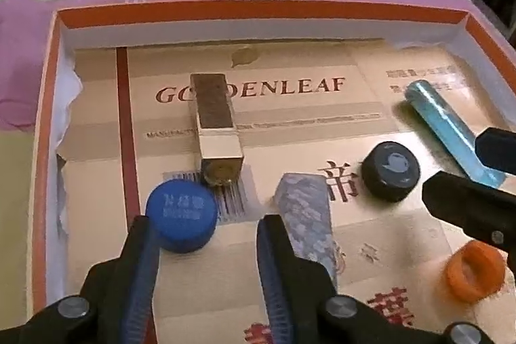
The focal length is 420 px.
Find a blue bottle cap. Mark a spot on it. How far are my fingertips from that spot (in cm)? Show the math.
Where the fingertips would meet: pixel (209, 229), depth ≈ 13.1 cm
Blue bottle cap: pixel (180, 207), depth ≈ 16.3 cm
Ahead = object depth − fingertip depth = 16.3 − 13.1 = 3.2 cm
Right of the fingertips ≈ -1.2 cm
Down from the fingertips ≈ 0.0 cm
Straight-line distance = √(ahead² + right² + down²) = √(3.2² + (-1.2)² + 0.0²) = 3.4 cm
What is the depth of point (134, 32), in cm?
24.2
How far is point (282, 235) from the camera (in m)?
0.11
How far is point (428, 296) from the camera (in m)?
0.16
